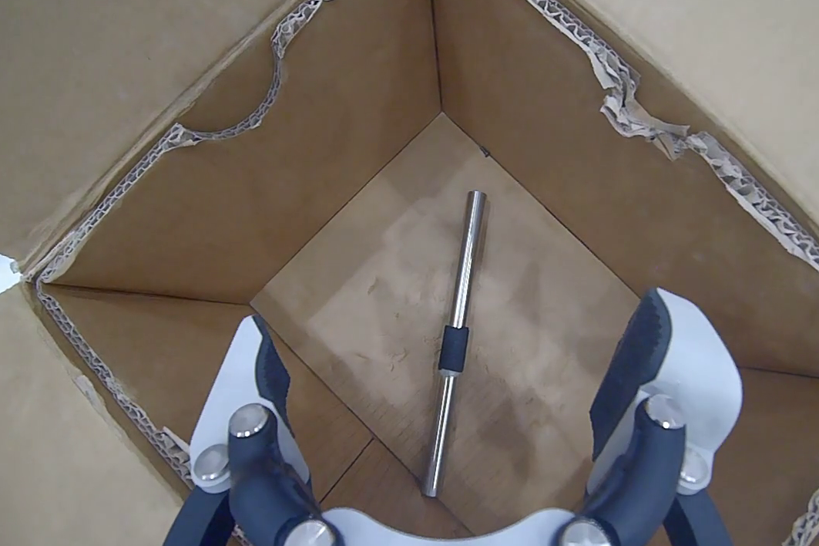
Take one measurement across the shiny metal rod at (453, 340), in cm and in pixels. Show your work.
Actual size ≈ 22.9 cm
Edges: (431, 497), (475, 191)
Apparent size = √((475 − 431)² + (497 − 191)²) = 309 px
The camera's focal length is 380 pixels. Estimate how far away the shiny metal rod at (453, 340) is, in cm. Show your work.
Distance from the camera = focal length × actual size / apparent size = 380 × 22.9 / 309 = 28.2 cm
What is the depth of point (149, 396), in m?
0.15
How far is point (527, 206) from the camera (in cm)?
30.4
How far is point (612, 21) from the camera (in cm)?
15.1
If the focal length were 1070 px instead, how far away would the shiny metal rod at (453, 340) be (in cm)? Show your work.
Distance from the camera = focal length × actual size / apparent size = 1070 × 22.9 / 309 = 79.3 cm
